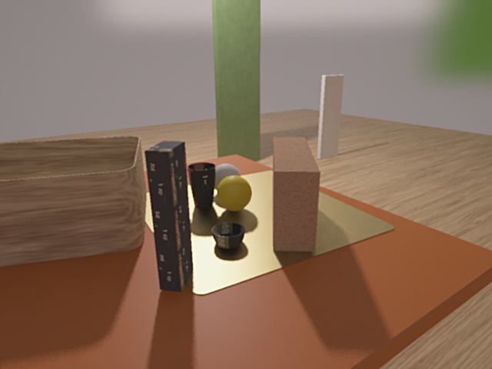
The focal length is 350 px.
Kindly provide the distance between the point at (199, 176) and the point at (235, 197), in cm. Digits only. 8.0
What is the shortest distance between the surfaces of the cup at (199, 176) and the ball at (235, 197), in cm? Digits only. 1.0
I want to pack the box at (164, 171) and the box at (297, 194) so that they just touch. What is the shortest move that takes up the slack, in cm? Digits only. 12.1
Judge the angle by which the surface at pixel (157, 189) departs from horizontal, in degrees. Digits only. 90
